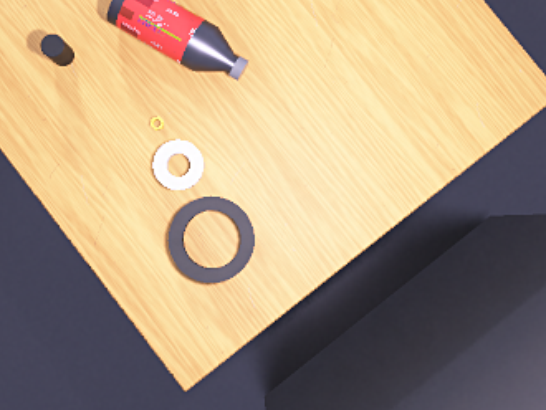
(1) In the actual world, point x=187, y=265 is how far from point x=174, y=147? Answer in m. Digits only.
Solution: 0.15
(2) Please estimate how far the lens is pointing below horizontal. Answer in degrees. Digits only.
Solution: 88
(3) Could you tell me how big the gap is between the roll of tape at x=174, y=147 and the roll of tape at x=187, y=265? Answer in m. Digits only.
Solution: 0.02
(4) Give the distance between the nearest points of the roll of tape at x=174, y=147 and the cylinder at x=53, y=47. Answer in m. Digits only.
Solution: 0.17
